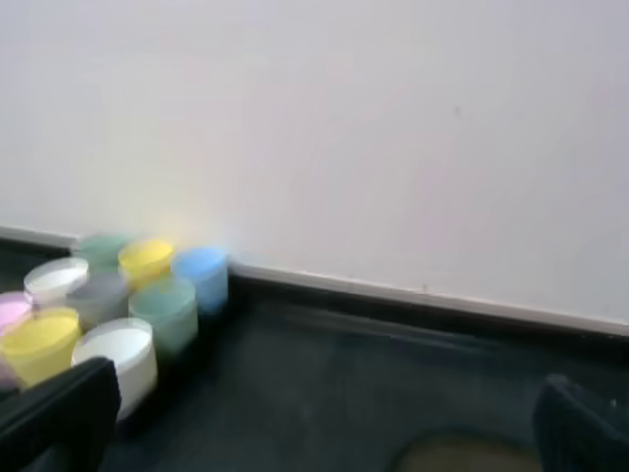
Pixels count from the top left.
Question: How far back from the lens is the spot at pixel (616, 378) (inches)? Format: JSON
Answer: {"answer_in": 18.0}

Question: How far from the camera would you say the spot at pixel (478, 345) is (inches)? Format: JSON
Answer: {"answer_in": 20.6}

Question: Give me the depth of the spot at pixel (396, 369). [inches] Format: JSON
Answer: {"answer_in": 19.7}

